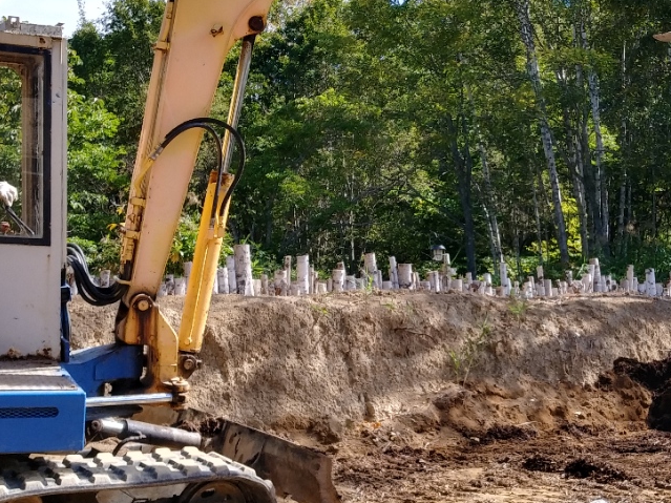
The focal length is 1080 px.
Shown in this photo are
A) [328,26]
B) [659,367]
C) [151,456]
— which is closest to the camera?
[151,456]

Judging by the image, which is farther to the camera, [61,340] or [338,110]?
[338,110]

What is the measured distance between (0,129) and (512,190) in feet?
80.5

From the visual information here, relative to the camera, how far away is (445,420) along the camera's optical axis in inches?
382

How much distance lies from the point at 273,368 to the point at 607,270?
525 inches

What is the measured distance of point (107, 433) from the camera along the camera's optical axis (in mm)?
5437

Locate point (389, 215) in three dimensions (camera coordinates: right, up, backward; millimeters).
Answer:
(1340, 888, -26659)

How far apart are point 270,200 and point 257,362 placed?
15653mm

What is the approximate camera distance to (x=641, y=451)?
871cm

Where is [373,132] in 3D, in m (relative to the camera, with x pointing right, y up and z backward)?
(0.82, 2.55, -23.08)

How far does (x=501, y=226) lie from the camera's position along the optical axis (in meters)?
30.5

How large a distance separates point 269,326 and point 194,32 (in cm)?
390

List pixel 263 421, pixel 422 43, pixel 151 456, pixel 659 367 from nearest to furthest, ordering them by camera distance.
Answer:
pixel 151 456 → pixel 263 421 → pixel 659 367 → pixel 422 43

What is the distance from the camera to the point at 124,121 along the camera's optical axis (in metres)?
24.8

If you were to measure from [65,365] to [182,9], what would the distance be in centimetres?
194

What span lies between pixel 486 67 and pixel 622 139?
5.82 meters

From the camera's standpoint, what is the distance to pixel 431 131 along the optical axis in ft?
77.7

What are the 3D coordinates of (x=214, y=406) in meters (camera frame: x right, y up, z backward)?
(-0.95, -1.23, -8.62)

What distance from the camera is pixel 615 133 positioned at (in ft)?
86.7

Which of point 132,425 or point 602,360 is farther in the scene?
point 602,360

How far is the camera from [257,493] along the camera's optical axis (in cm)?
561

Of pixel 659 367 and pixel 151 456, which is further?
pixel 659 367

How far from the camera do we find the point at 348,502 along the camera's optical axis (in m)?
7.31
